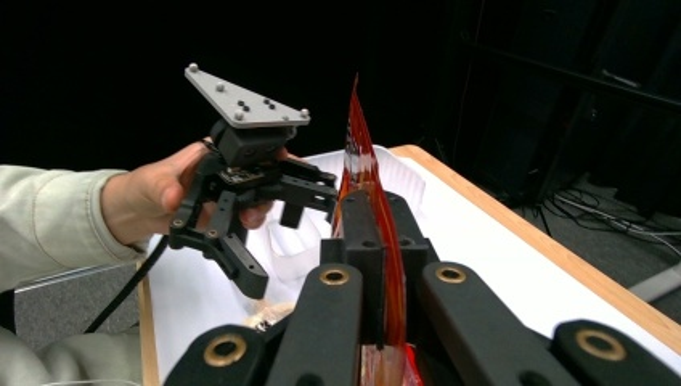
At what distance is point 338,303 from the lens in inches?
2.42

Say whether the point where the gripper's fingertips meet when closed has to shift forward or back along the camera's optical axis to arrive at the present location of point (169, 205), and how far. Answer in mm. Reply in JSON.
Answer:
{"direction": "forward", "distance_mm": 143}

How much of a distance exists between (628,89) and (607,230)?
90.6 centimetres

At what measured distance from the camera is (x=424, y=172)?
68.3 centimetres

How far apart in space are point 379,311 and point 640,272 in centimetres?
186.4

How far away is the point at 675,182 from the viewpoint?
66.22 inches

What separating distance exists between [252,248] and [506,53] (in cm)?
129.6

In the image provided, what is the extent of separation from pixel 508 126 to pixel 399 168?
1.28 metres

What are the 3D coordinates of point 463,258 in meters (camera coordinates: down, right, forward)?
(0.092, 0.174, 0.490)

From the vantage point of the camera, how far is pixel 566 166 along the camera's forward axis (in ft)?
5.52

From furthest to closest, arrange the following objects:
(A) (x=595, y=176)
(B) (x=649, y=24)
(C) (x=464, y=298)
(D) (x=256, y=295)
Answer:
(A) (x=595, y=176) > (B) (x=649, y=24) > (D) (x=256, y=295) > (C) (x=464, y=298)

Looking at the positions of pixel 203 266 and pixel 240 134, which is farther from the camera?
pixel 203 266

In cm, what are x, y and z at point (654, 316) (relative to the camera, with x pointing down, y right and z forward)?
(15.5, 39.6, 43.8)

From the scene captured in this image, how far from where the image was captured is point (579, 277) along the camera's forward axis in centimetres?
48.6

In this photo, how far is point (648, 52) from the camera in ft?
5.31

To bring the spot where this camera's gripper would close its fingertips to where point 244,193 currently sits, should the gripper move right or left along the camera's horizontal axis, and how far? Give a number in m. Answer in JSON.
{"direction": "left", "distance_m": 0.079}

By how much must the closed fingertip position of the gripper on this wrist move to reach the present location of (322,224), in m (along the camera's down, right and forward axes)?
(0.038, -0.034, 0.380)

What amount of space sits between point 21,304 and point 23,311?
0.03 metres

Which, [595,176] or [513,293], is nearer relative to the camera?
[513,293]

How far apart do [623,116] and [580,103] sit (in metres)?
0.63

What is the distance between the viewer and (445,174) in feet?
2.29

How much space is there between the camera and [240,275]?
19.8cm

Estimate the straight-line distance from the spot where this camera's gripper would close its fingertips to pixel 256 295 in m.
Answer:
0.11

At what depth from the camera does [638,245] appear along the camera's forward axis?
1580mm

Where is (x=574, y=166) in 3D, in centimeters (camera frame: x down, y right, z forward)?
(-13.4, 119.3, 176.6)

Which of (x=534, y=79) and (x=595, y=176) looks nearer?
(x=534, y=79)

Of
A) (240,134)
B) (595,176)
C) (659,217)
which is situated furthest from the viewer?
(595,176)
